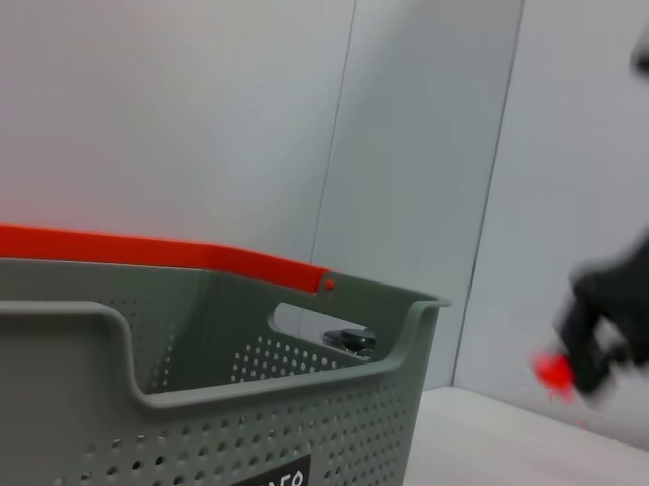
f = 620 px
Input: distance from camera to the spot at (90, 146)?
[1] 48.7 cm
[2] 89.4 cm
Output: 1
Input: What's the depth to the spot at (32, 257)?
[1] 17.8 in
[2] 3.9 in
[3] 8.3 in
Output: 1
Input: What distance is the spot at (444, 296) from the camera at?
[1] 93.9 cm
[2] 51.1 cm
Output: 1
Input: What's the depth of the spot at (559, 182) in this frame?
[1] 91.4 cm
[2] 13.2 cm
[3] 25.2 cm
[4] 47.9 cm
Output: 1
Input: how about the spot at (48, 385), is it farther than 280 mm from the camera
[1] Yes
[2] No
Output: 2
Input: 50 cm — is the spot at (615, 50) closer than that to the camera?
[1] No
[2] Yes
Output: 1
